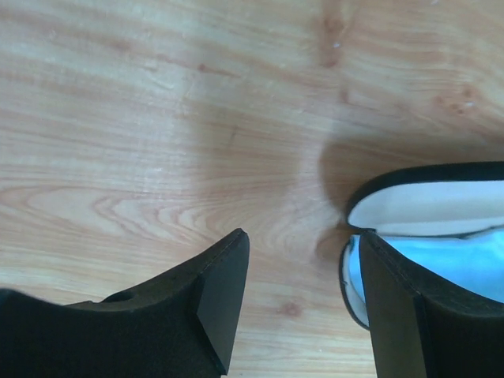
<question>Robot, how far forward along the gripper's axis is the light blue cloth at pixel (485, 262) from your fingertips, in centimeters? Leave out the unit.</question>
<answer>3</answer>
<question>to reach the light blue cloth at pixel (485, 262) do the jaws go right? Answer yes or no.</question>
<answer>Yes.</answer>
